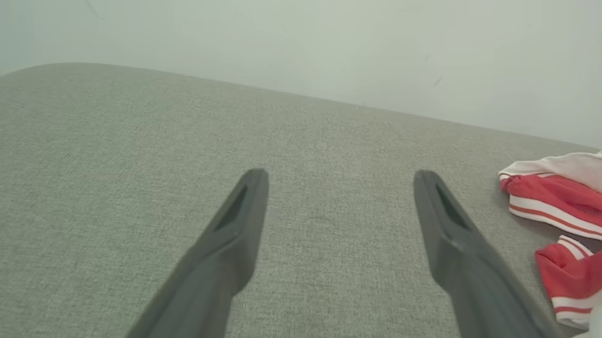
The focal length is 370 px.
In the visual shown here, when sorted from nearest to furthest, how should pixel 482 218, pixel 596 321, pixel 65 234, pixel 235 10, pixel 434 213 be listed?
pixel 434 213 < pixel 596 321 < pixel 65 234 < pixel 482 218 < pixel 235 10

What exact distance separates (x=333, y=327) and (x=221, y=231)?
5.47 inches

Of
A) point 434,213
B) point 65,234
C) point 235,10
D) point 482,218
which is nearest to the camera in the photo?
point 434,213

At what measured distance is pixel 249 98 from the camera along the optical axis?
426 millimetres

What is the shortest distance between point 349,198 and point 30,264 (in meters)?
0.20

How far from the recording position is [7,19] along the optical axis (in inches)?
23.79

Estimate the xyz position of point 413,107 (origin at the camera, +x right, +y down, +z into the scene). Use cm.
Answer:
(20.8, -11.4, 66.0)

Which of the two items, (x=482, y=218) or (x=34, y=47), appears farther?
(x=34, y=47)

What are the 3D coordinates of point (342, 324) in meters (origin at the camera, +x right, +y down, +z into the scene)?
(0.023, 0.086, 0.200)

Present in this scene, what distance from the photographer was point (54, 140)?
0.30 metres

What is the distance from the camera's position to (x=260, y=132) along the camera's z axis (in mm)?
349

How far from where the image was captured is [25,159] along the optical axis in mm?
279

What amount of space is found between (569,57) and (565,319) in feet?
1.91

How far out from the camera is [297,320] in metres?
0.20

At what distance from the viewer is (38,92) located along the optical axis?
0.38 meters

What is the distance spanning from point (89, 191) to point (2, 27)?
1.816ft

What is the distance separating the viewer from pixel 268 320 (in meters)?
0.20

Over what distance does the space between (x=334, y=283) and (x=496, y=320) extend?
163 mm

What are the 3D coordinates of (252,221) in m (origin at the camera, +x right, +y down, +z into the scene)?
(-0.012, 0.013, 0.091)

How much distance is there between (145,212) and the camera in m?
0.25

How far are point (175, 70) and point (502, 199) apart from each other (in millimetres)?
549

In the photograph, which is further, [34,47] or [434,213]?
[34,47]

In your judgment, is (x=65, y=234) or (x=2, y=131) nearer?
(x=65, y=234)
